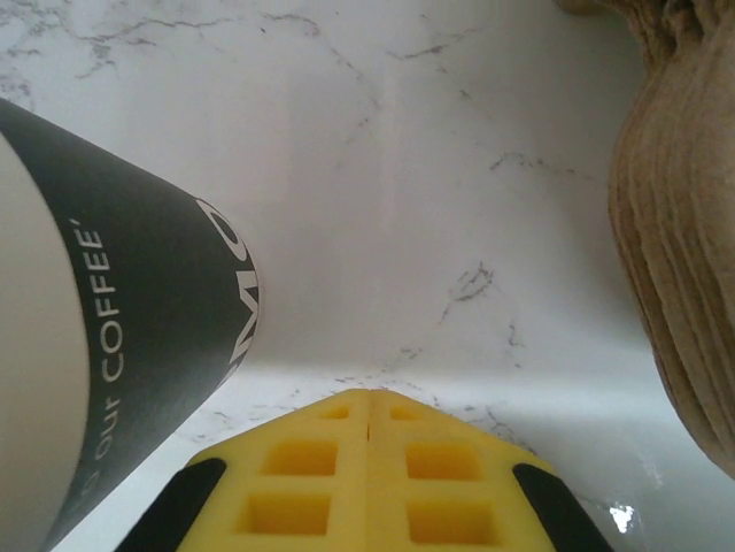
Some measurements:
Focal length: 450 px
point column 395, row 225 depth estimate	137 mm.
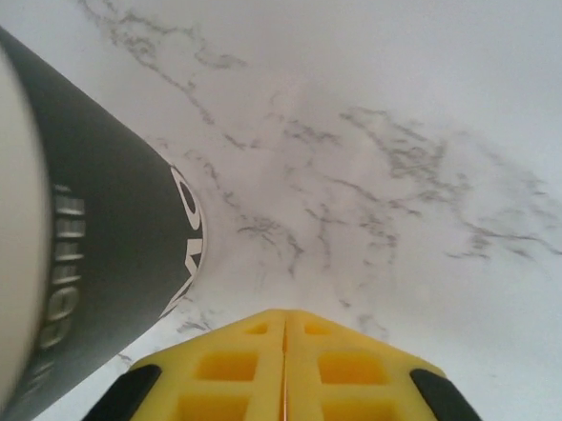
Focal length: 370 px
point column 207, row 14 depth estimate	142 mm.
